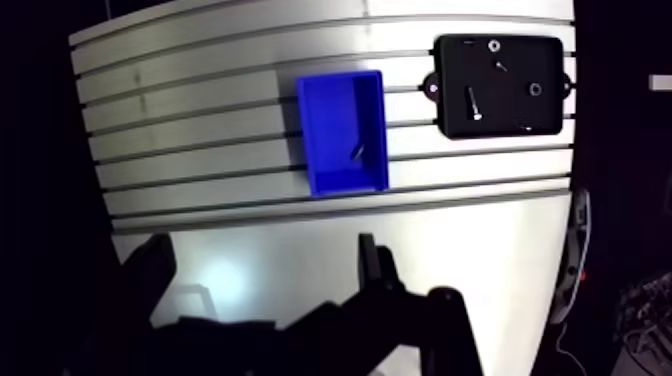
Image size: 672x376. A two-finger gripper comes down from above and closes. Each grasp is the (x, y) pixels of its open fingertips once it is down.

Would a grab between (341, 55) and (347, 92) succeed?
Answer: Yes

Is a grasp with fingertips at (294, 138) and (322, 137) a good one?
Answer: Yes

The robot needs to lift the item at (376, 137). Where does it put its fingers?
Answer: [[360, 123], [395, 121]]

